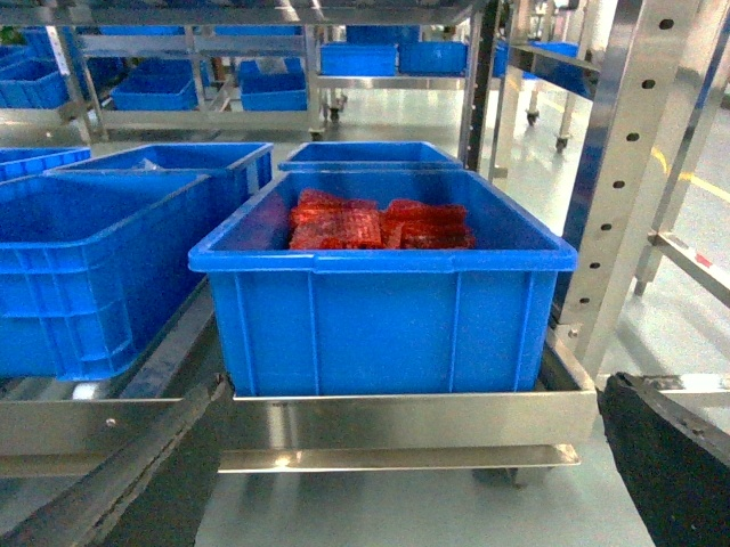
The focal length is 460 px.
Which of pixel (374, 315) and pixel (613, 271) is the camera farther from? Answer in a sentence.
Pixel (613, 271) is further away.

How far is pixel (613, 271) to pixel (127, 303) in centimetres? No need to be exact. Answer in a sentence.
I get 59 centimetres.

distance from pixel (514, 270) to pixel (671, 117) in centimetres? No need to be exact. Answer in a sentence.
They're about 26 centimetres apart.

Compute the norm of the vector from pixel (183, 359) to pixel (692, 252). I need it in centimetres. No need to be exact. Tell me briefly.
approx 118 centimetres

What's farther from the viewpoint: pixel (692, 252) or pixel (127, 303)? Tell me briefly.
Probably pixel (692, 252).

i need the depth for pixel (671, 117)
I need it in centimetres. No need to be exact. Answer in a sentence.
The camera is 48 centimetres from pixel (671, 117).

